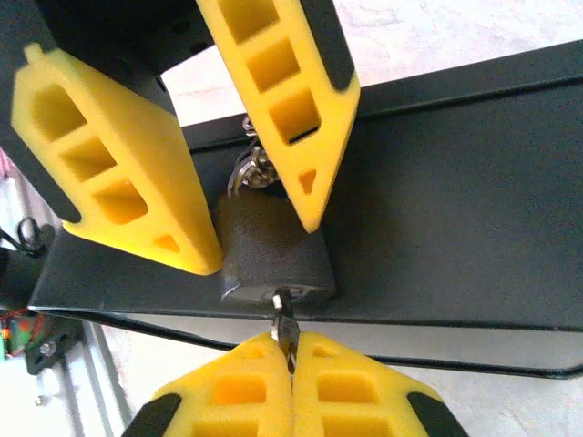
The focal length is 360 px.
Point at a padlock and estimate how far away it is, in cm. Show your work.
Pixel: (271, 255)
Edges: (223, 249), (324, 243)
Size in pixels = √((324 - 223)² + (249 - 243)²) = 101 px
True size ≈ 2.9 cm
Depth = focal length × true size / size in pixels = 360 × 2.9 / 101 = 10.3 cm
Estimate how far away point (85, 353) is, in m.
0.36
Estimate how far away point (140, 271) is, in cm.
13.9
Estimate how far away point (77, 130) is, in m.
0.08
